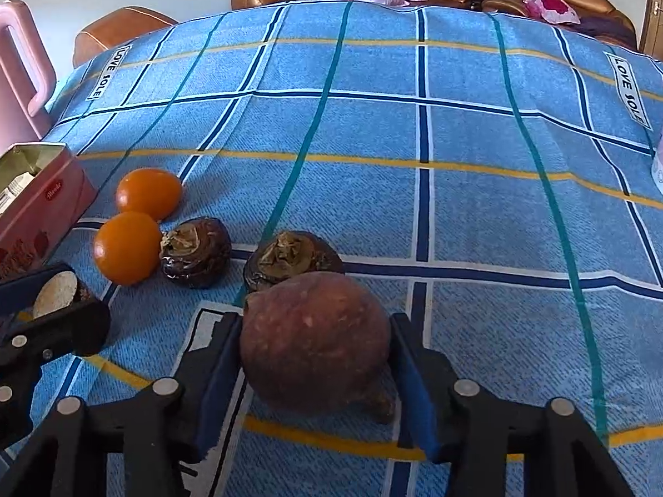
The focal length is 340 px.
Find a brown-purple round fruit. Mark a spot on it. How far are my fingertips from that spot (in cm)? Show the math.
Where the fingertips would meet: pixel (315, 326), depth ≈ 12.9 cm
Brown-purple round fruit: pixel (316, 332), depth ≈ 9.0 cm
Forward = object depth − fingertip depth = 9.0 − 12.9 = -3.9 cm
Right of the fingertips ≈ 0.0 cm
Down from the fingertips ≈ -0.9 cm
Straight-line distance = √(forward² + right² + down²) = √((-3.9)² + 0.0² + (-0.9)²) = 4.0 cm
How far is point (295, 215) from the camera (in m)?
0.181
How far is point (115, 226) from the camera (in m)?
0.149
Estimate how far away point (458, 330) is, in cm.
12.4
